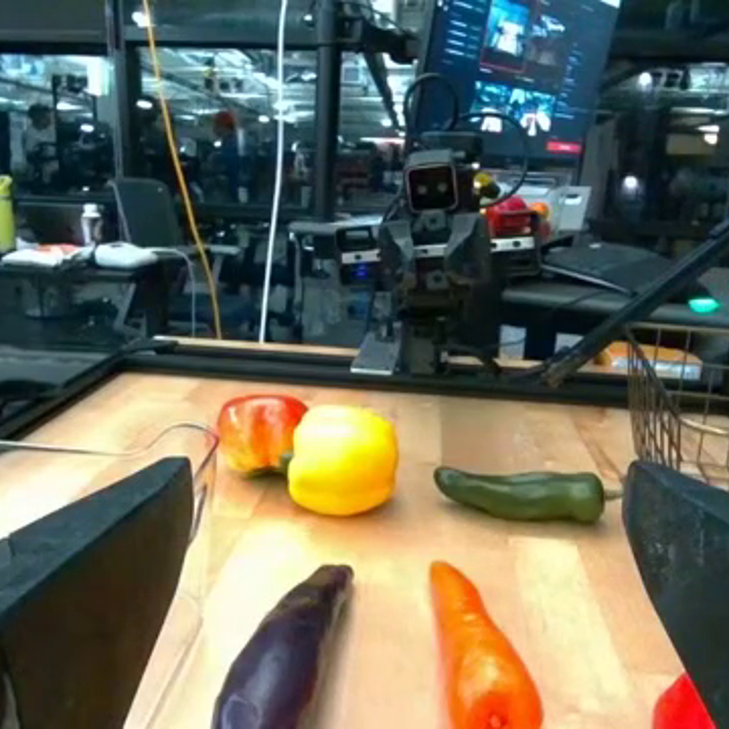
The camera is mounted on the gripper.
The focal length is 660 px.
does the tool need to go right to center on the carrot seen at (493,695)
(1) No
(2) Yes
(2) Yes
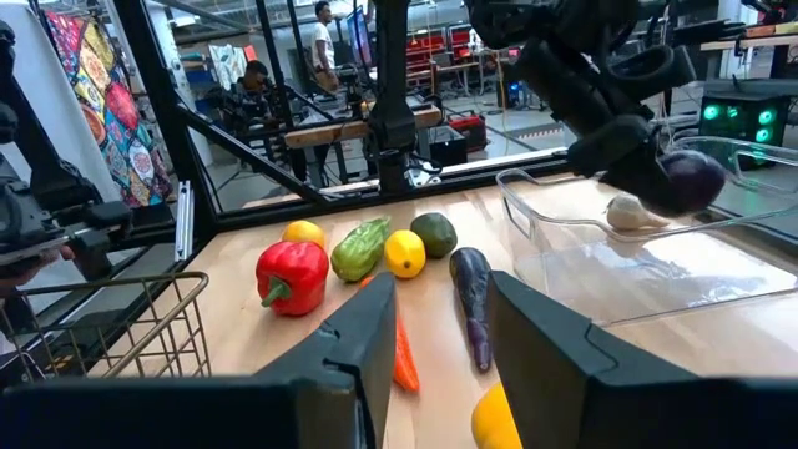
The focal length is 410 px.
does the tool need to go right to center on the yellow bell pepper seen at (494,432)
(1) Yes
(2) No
(1) Yes
